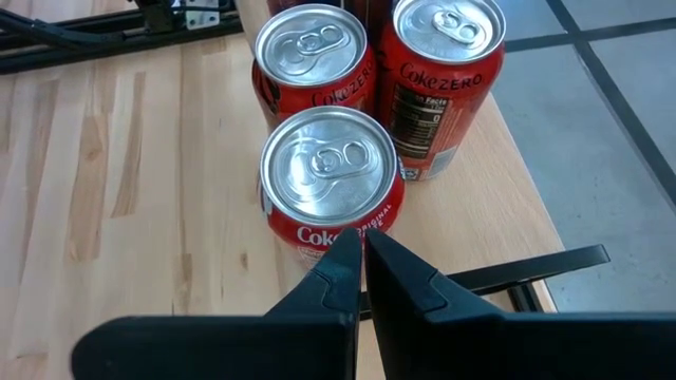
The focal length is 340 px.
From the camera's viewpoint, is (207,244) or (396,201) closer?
(396,201)

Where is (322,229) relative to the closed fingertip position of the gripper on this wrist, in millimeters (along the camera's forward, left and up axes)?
(20, 16, 2)

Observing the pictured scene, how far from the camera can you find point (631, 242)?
1177 mm

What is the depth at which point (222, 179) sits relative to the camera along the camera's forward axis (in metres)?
0.44

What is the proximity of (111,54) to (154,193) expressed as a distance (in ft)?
0.88

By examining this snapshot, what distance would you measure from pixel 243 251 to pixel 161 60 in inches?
13.47

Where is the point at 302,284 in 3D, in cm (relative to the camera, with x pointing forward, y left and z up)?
(6.9, 0.7, -2.0)

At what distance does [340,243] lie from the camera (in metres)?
0.09

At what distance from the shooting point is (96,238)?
0.41m

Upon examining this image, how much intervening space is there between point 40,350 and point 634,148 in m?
1.80

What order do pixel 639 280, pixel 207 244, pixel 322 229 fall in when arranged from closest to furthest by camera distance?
1. pixel 322 229
2. pixel 207 244
3. pixel 639 280

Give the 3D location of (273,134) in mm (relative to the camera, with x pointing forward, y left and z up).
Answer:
(144, 27, 22)

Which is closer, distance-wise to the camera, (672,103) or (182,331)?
(182,331)

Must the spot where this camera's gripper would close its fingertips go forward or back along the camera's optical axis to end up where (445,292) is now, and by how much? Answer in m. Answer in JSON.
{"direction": "back", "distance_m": 0.044}

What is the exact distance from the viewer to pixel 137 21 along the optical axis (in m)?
0.54

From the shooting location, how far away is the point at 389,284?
7.5cm

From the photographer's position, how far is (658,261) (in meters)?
1.15

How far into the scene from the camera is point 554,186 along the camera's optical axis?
1273mm

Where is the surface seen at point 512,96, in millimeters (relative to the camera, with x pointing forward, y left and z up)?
(1455, -755, 382)

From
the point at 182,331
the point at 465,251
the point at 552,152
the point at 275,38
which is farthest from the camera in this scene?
the point at 552,152

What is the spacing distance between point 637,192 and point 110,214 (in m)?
1.62

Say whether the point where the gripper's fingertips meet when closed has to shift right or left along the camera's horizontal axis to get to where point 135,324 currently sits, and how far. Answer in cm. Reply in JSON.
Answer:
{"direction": "left", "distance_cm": 3.1}

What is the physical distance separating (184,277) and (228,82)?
0.28 metres

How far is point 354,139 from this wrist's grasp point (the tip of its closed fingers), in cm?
4.9

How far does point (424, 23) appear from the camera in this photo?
6.52 inches

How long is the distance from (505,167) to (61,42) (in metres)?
0.62

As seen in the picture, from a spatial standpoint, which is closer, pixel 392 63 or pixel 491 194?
pixel 392 63
